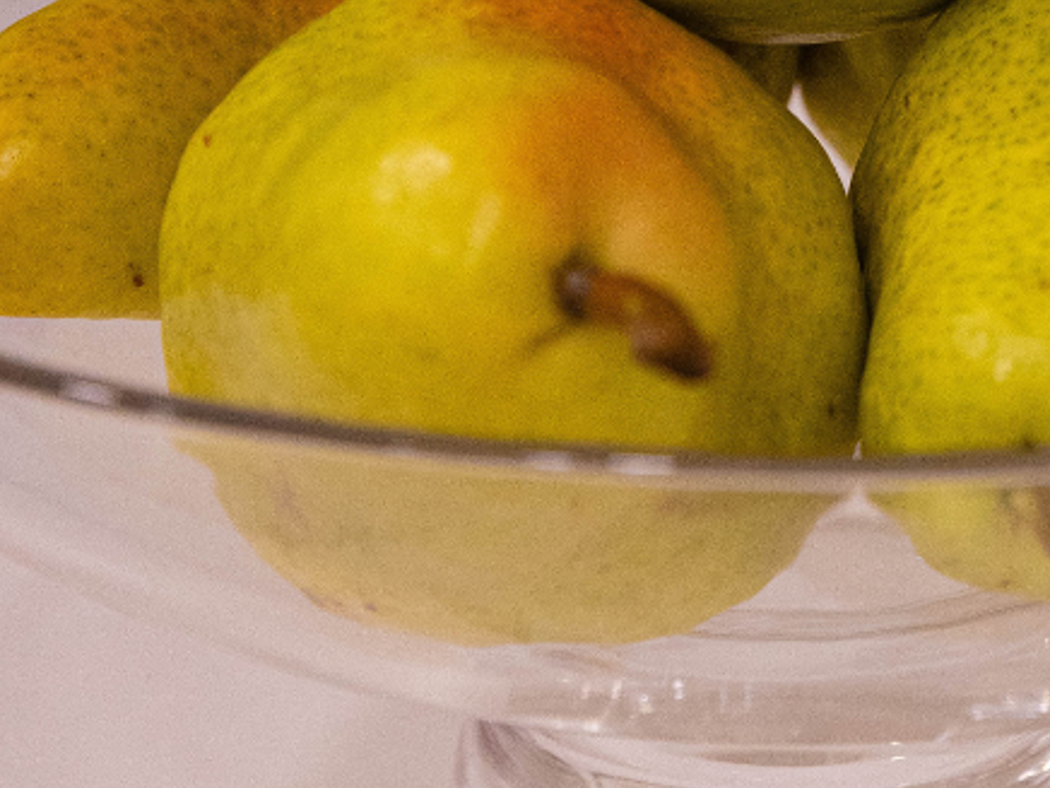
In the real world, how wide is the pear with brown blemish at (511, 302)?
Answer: Just about 70 mm.
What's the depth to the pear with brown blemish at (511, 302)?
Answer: That's 446 mm.
